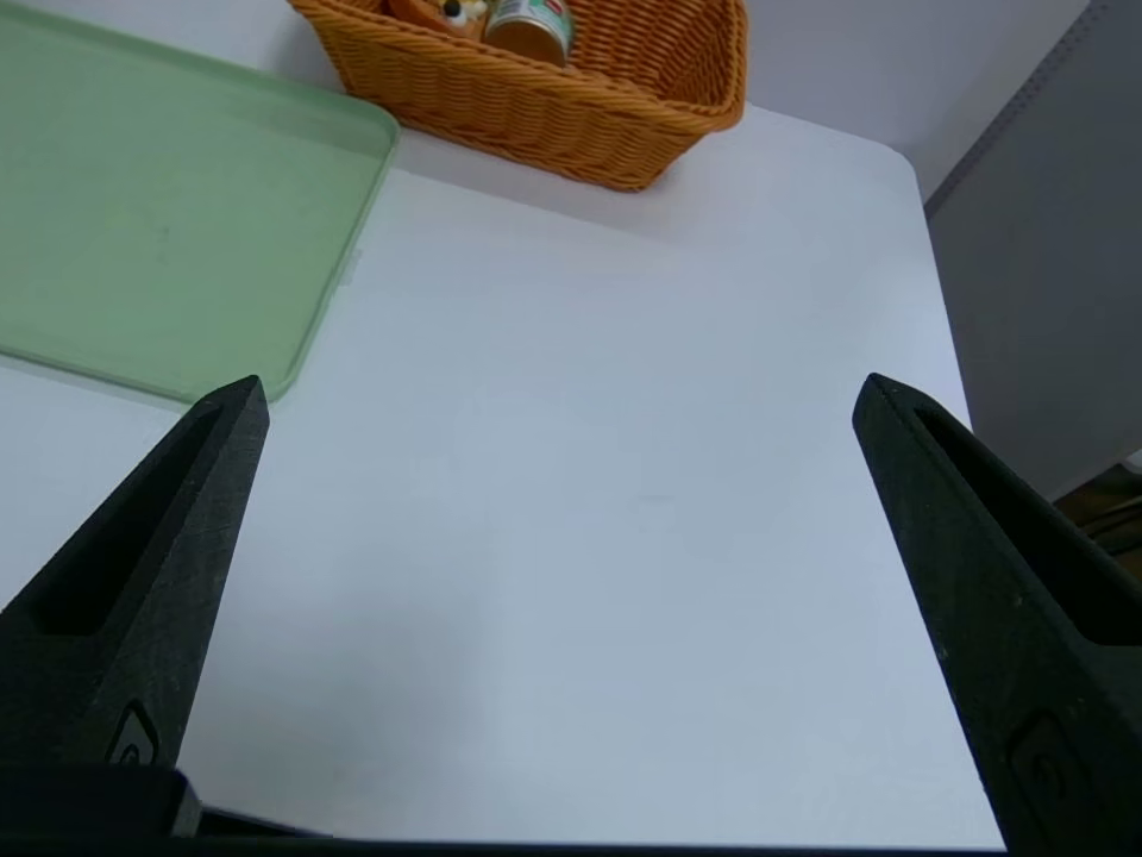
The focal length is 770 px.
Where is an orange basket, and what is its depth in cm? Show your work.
Location: (598, 120)
Edges: (353, 95), (744, 95)
Size in pixels = 744 - 353 = 391 px
Physical size ≈ 25.6 cm
Depth = focal length × physical size / size in pixels = 770 × 25.6 / 391 = 50.4 cm
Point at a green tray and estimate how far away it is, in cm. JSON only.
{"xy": [23, 182], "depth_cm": 44.0}
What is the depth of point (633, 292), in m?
0.491
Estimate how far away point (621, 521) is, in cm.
39.3
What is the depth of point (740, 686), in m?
0.357
